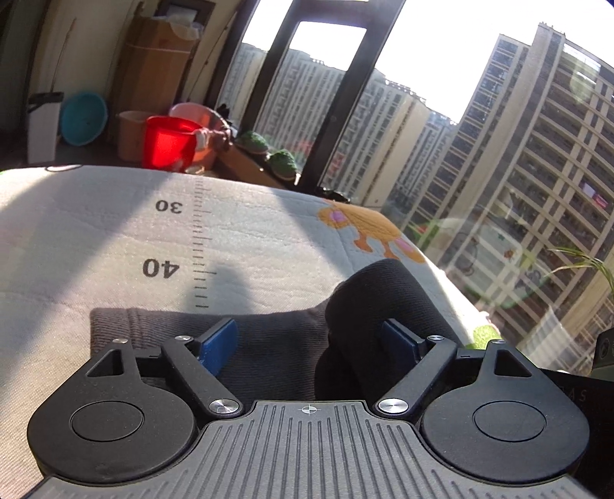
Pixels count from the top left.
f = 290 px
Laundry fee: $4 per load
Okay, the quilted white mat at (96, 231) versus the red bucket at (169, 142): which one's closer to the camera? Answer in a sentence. Between the quilted white mat at (96, 231) and the red bucket at (169, 142), the one that comes first in depth is the quilted white mat.
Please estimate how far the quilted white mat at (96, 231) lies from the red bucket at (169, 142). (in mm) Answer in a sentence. As the crow flies, the quilted white mat at (96, 231) to the red bucket at (169, 142) is 1184 mm.
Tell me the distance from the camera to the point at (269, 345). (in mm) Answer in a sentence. The camera sees the point at (269, 345) at a depth of 173 mm.
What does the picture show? A black gripper with blue parts is at a dark, bunched-up cloth on a pale printed mat, with buckets and tall apartment buildings beyond.
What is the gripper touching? Apparently the dark cloth
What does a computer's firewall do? It filters network traffic to block unwanted connections.
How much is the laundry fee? $4 per load
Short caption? Dark cloth on a sunlit mat
